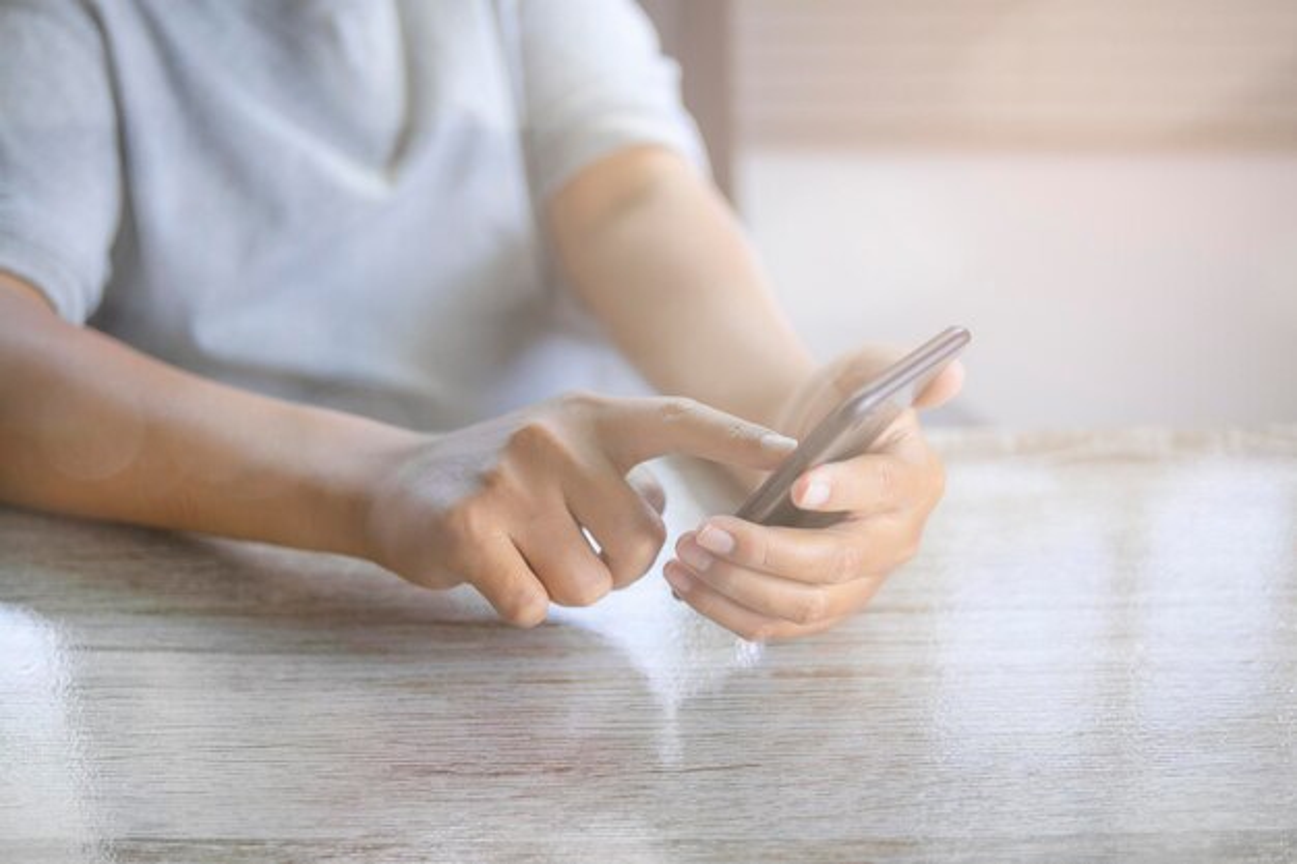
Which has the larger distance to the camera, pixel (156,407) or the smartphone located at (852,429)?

pixel (156,407)

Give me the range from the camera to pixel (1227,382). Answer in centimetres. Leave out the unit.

128.3

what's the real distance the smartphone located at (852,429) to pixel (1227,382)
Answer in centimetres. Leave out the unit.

44.9

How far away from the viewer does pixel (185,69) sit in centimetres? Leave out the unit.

117.2

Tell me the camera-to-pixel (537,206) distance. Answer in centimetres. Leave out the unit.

133.6

